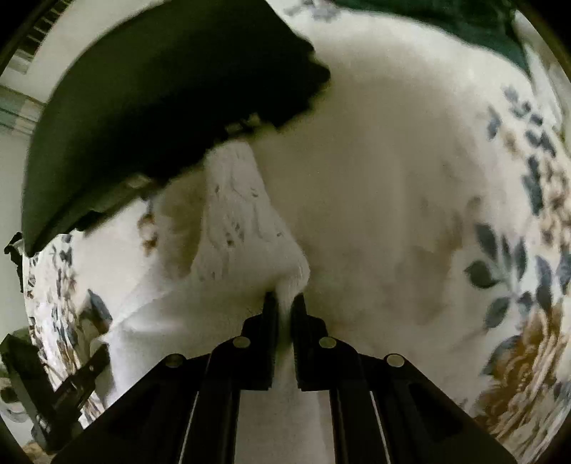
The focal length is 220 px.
From the lens, the spot at (131, 332) is about 0.119 m away.
Looking through the camera, the spot at (213, 259) is about 0.111 m away.
The camera sees the spot at (248, 278) at a depth of 0.107 m.
